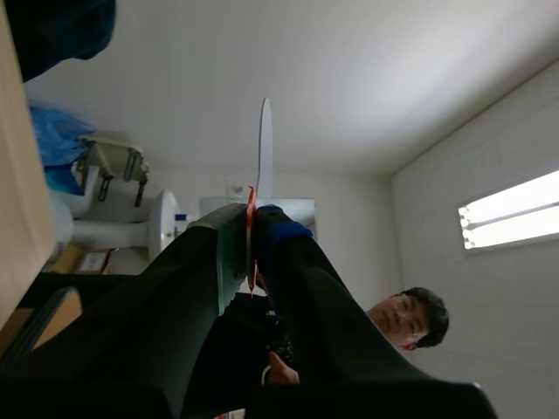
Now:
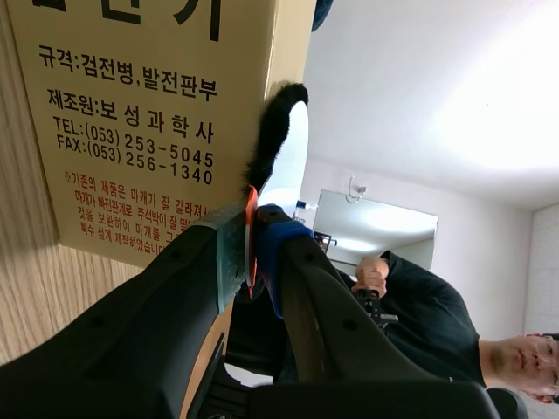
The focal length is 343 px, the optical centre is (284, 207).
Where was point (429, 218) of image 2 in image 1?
[307, 203]
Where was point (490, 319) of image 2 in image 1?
[376, 280]
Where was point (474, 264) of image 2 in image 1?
[353, 234]
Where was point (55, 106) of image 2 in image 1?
out of view
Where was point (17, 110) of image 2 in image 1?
out of view
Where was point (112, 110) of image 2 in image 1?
out of view
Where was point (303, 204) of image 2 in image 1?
[183, 217]
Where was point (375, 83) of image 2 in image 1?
[218, 86]
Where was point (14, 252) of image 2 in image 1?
out of view
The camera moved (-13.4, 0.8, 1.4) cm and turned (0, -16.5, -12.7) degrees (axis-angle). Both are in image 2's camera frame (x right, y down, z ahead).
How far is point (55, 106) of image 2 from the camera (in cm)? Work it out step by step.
Same point in image 1: out of view, so can't triangulate
Depth ≈ 14.3 cm
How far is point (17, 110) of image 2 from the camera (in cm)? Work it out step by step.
Same point in image 1: out of view, so can't triangulate
Depth ≈ 14.3 cm
